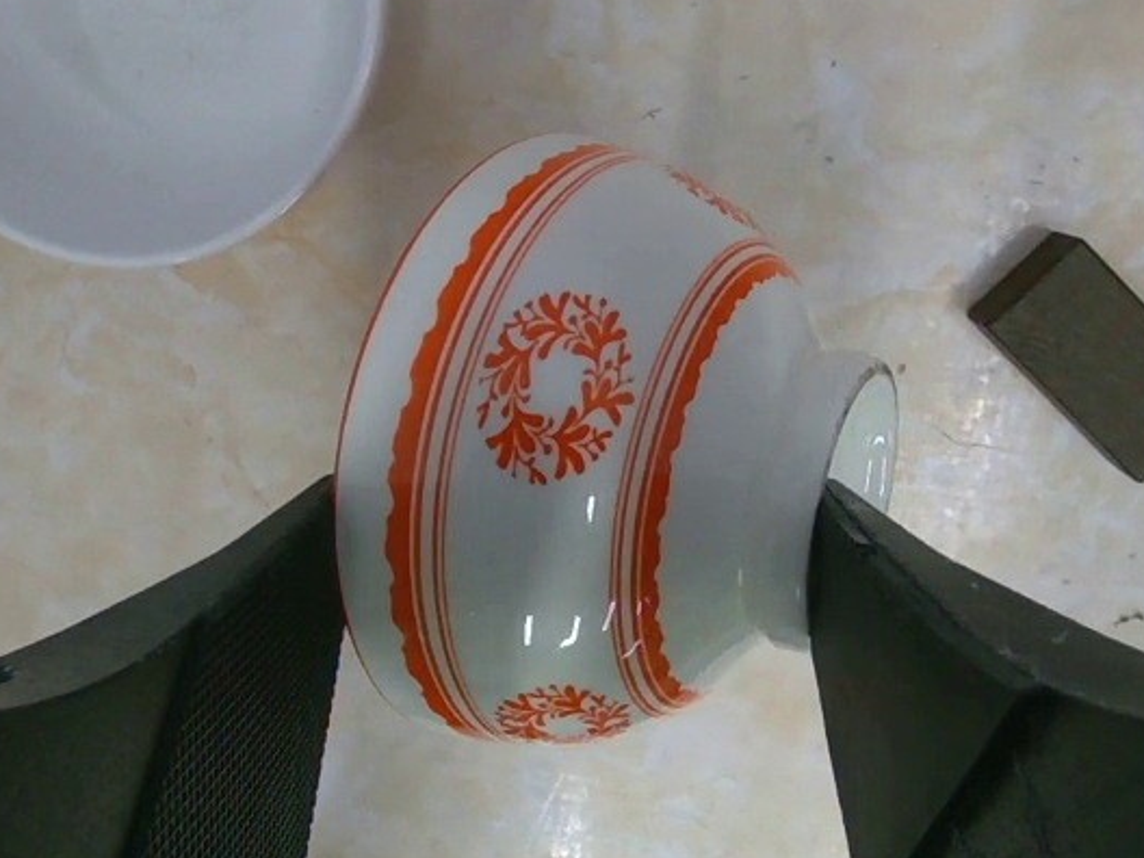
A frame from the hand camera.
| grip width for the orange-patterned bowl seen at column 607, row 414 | 7.1 cm |
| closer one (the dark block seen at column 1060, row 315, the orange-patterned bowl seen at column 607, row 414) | the orange-patterned bowl |
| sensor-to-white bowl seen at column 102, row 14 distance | 22.0 cm |
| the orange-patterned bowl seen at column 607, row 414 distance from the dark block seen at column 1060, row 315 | 15.0 cm |
